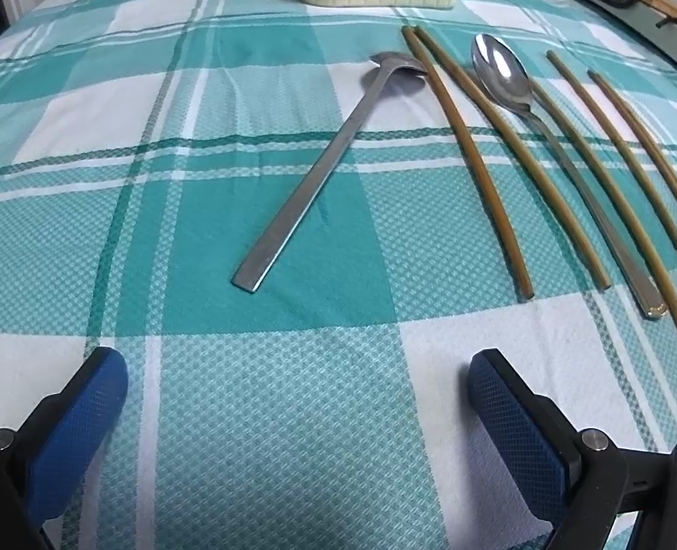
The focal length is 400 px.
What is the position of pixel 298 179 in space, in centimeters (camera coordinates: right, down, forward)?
(-1.5, -3.8, 15.7)

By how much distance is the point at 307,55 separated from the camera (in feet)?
0.73

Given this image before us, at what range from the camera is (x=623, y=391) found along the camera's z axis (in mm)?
110

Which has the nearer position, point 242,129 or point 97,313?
point 97,313

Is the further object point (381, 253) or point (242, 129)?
point (242, 129)

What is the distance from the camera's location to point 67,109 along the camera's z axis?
181 millimetres

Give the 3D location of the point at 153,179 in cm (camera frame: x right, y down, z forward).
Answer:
(-7.6, -3.9, 15.1)

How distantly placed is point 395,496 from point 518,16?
44.3 cm

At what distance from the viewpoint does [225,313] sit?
11.9cm

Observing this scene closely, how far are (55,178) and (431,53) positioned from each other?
241mm

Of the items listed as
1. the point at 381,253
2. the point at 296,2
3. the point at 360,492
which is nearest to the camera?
the point at 360,492

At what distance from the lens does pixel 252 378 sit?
0.11 m

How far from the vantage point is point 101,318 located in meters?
0.11

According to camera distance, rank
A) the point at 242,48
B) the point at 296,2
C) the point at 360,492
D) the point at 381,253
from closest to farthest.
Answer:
the point at 360,492, the point at 381,253, the point at 242,48, the point at 296,2

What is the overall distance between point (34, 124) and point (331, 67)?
0.594 feet

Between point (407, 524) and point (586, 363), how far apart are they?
7.9cm

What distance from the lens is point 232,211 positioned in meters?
0.14

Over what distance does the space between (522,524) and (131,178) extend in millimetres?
186

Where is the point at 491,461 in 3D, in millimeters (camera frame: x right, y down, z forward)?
(43, 52, 98)

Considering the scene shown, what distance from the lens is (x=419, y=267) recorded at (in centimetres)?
13.6

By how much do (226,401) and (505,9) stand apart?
45.2 centimetres

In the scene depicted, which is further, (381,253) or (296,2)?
(296,2)

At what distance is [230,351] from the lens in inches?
4.42
